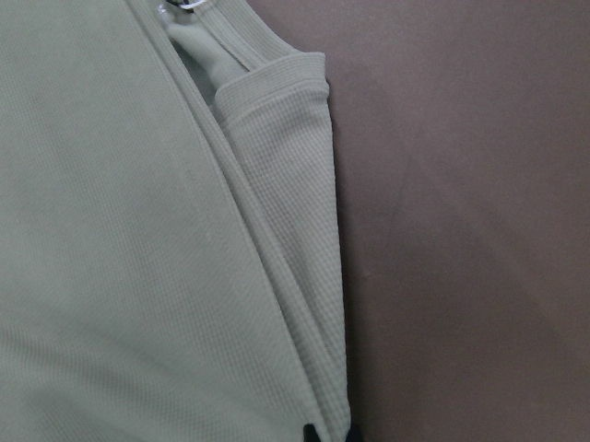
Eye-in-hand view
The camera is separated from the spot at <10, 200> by 24.3 cm.
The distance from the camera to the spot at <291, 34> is 23.1 cm.
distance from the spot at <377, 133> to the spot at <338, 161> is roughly 2.4 cm
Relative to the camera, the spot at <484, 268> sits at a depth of 19.5 cm.
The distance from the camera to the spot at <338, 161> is 21.7 cm.
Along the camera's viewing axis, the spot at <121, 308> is 20.5 cm out.
